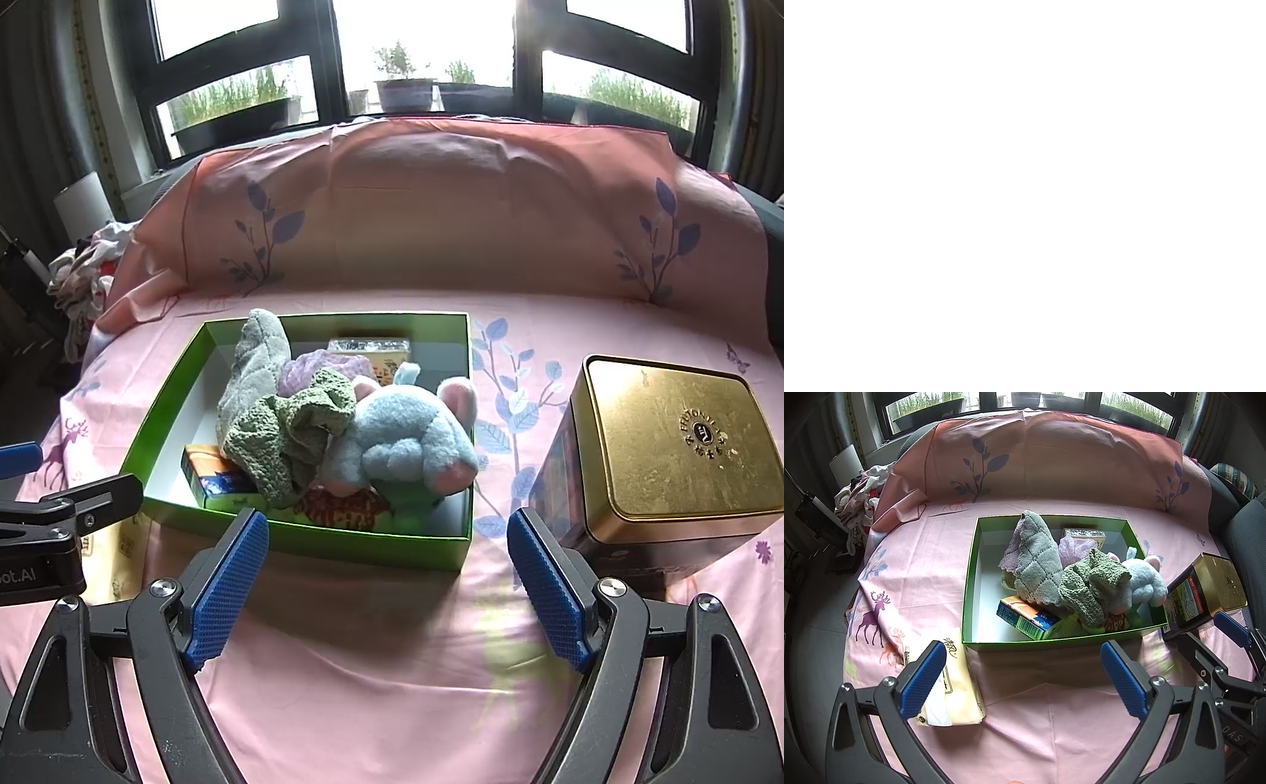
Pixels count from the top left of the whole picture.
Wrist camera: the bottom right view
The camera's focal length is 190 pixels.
| the lilac cloth at pixel (1073, 549) vs the spot at pixel (920, 665) nearer | The spot at pixel (920, 665) |
| the green box at pixel (970, 578) to the lilac cloth at pixel (1073, 549) straight line | 6 in |
| spatial distance the grey quilted cloth at pixel (1037, 560) to the pale tissue pack at pixel (955, 690) | 8 in |
